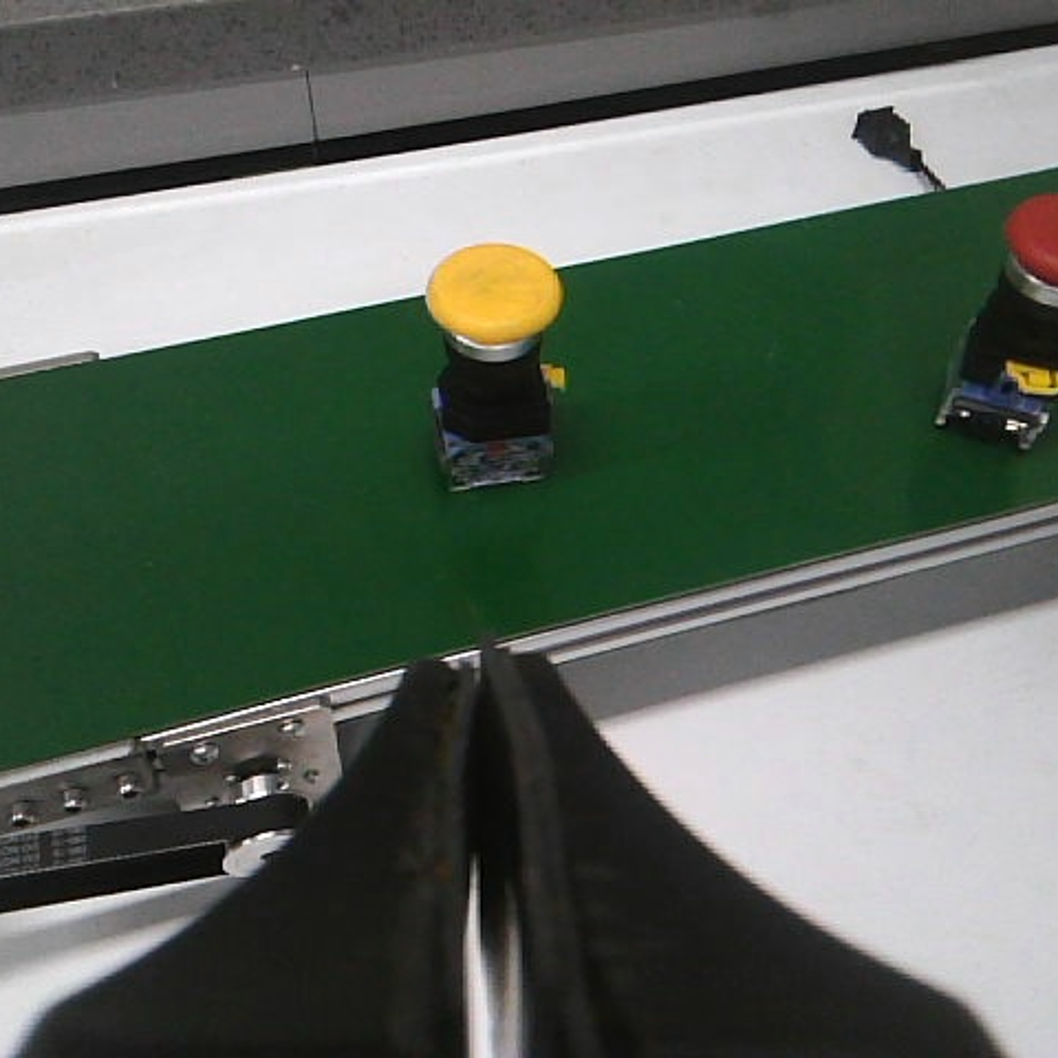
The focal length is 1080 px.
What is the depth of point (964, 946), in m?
0.332
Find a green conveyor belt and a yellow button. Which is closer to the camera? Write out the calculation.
Green conveyor belt: at (128, 545), depth: about 34.0 cm
Yellow button: at (497, 296), depth: about 30.0 cm
Comparison: 30.0 < 34.0
Answer: yellow button
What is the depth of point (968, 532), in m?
0.344
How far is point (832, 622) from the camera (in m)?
0.396
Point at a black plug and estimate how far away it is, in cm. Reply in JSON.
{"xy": [882, 131], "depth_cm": 56.9}
